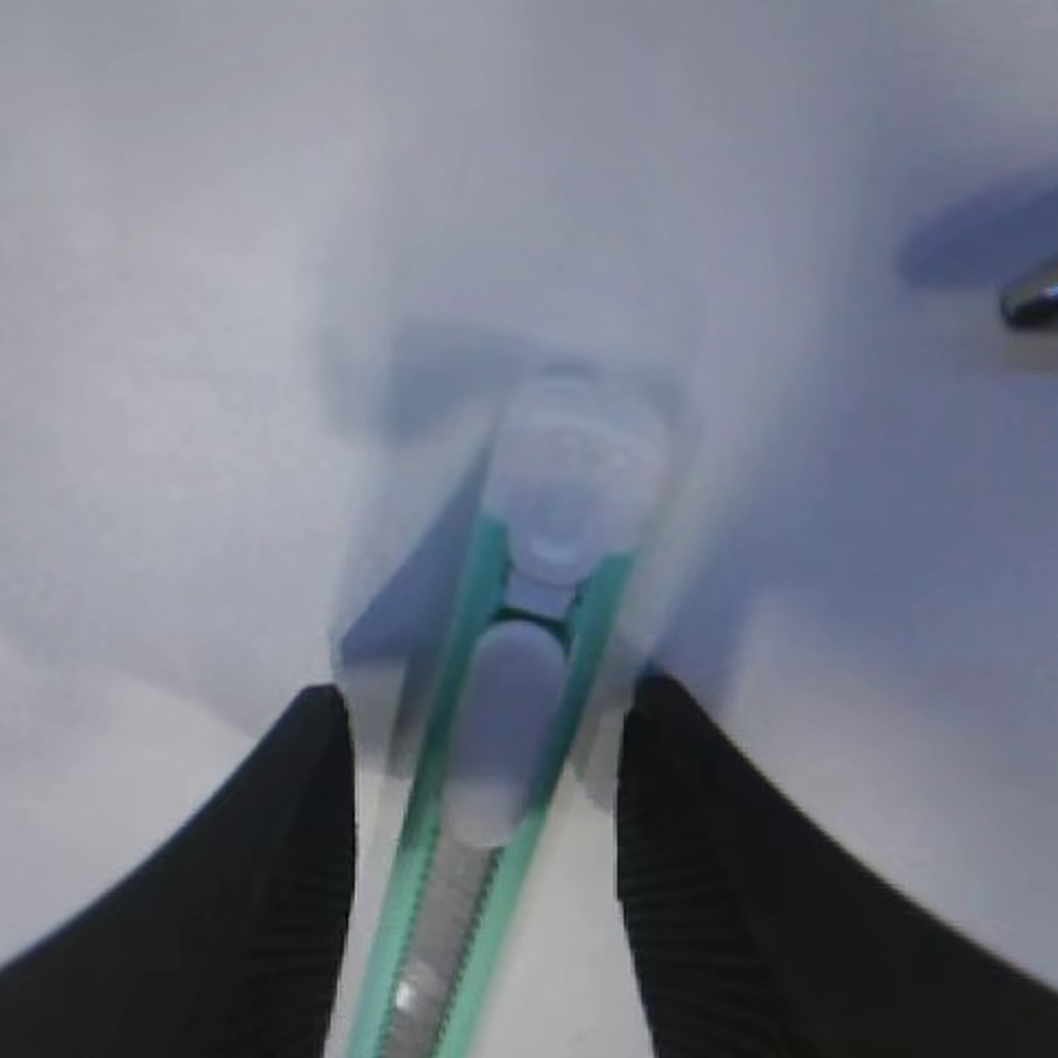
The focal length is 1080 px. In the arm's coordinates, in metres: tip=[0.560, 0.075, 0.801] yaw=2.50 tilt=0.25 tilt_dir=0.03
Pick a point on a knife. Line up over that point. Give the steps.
Knife: pixel (521, 662)
Where the gripper would land: (480, 713)
Gap right in the picture ≈ 0.005 m
Gap up in the picture ≈ 0.015 m
Picture right, in the arm's axes = (cos(yaw), sin(yaw)) = (cos(2.50), sin(2.50)) = (-0.801, 0.598)
Picture up, in the arm's axes = (-sin(yaw), cos(yaw)) = (-0.598, -0.801)
Move = gap right · picture right + gap up · picture up = 0.005 · (-0.801, 0.598) + 0.015 · (-0.598, -0.801) = (-0.013, -0.009) m
New position = tip + move = (0.560, 0.075) + (-0.013, -0.009) = (0.547, 0.066) m
Distance to move = √((-0.013)² + (-0.009)²) = 0.016 m
Lined up before moving (within 0.02 m)? 0.016 < 0.02, so yes
